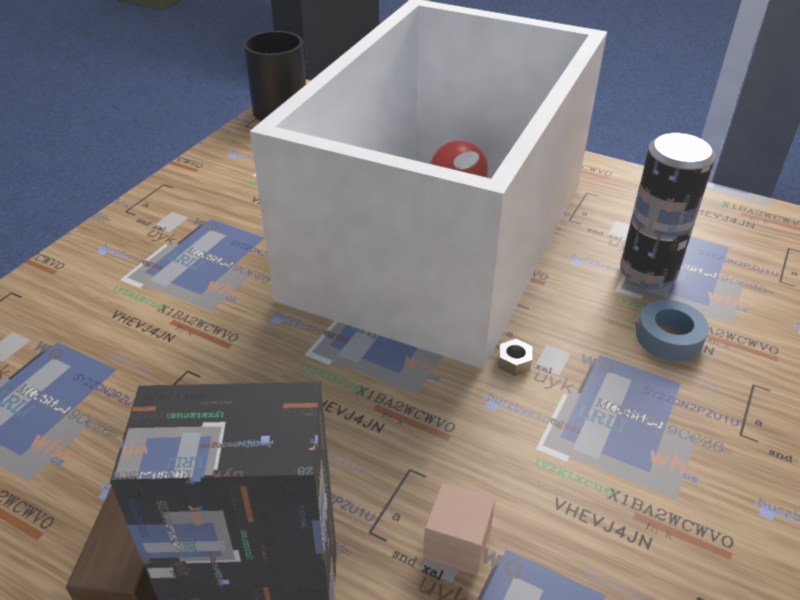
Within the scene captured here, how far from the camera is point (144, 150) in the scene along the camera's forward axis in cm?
246.3

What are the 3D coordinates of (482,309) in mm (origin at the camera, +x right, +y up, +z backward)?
(63, -7, -588)

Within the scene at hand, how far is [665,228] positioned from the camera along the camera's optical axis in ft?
2.150

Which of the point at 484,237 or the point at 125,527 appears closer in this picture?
the point at 125,527

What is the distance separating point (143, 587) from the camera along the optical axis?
0.445m

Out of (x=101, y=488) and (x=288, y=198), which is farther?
(x=288, y=198)

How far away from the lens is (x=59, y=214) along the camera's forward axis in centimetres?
219.5

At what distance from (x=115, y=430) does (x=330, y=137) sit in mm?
300

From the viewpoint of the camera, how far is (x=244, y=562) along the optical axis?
1.311 feet

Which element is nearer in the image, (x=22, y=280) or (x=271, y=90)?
(x=22, y=280)

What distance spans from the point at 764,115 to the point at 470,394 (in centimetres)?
180.6

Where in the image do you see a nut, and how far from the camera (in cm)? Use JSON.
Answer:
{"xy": [516, 351], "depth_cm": 63.5}

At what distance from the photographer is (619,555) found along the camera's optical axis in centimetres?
50.2

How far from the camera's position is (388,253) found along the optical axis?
23.38 inches

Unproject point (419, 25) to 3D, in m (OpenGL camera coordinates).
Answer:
(0.020, 0.279, -0.782)

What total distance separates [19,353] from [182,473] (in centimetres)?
36.0

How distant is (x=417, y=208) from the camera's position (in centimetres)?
55.4

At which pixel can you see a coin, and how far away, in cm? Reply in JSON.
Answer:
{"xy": [466, 160], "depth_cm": 74.5}

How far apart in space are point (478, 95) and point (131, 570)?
56.7 centimetres
